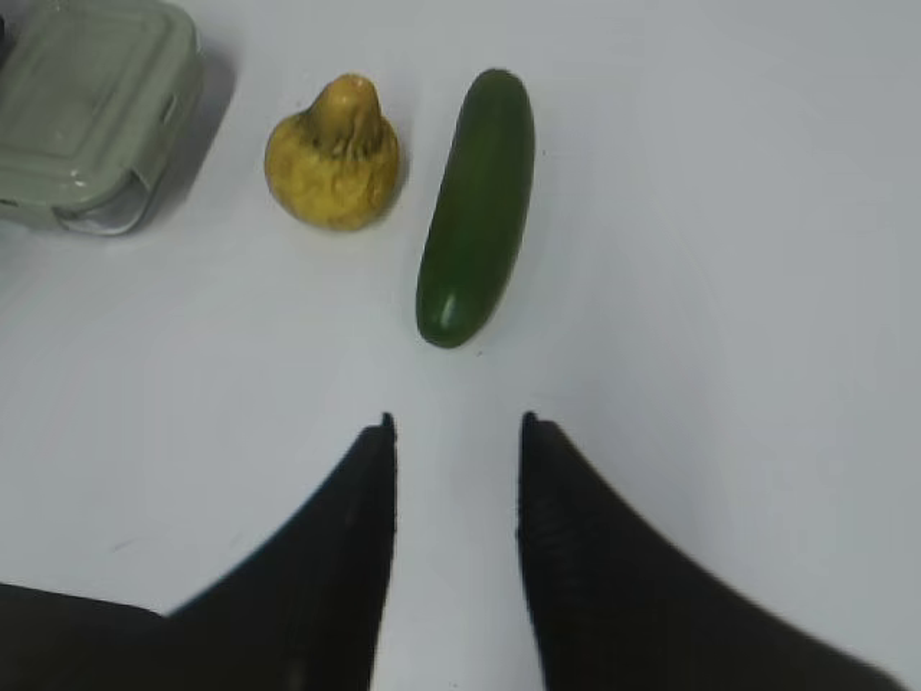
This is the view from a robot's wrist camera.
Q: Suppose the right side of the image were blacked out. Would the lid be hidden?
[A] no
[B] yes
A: [A]
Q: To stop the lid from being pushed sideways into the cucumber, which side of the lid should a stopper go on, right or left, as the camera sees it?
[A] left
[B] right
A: [B]
